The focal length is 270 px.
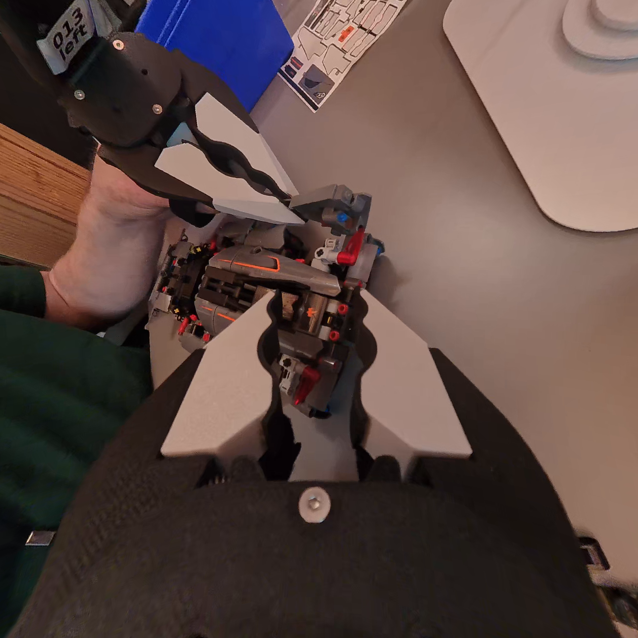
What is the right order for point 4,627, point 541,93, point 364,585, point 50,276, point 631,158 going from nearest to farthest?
point 364,585
point 631,158
point 541,93
point 4,627
point 50,276

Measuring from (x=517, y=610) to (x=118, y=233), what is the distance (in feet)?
1.175

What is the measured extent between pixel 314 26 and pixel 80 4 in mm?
273

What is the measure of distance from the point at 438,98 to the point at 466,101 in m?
0.022

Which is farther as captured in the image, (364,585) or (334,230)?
(334,230)

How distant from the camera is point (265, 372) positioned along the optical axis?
8.3cm

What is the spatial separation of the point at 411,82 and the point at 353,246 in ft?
0.541

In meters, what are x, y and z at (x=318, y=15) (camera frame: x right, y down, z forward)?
(-0.001, -0.350, 0.310)

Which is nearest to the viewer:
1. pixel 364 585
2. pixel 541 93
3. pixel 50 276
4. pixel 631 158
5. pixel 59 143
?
pixel 364 585

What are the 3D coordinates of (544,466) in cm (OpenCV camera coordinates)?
(10.2, 6.6, 12.3)

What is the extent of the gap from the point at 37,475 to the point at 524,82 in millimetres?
465

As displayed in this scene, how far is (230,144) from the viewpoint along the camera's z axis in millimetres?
183

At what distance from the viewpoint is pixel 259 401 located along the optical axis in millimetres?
73

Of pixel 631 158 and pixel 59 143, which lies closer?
pixel 631 158

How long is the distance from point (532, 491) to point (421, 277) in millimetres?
136

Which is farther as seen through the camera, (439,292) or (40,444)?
(40,444)

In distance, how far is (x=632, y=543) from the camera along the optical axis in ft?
0.341

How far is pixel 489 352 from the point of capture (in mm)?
144

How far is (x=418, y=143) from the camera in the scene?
19.7cm

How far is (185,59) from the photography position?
6.94 inches

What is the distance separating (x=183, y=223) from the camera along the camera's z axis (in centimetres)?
39.1

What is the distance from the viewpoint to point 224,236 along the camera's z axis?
22.7cm

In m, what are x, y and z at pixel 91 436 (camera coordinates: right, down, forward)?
(-0.227, 0.117, 0.269)
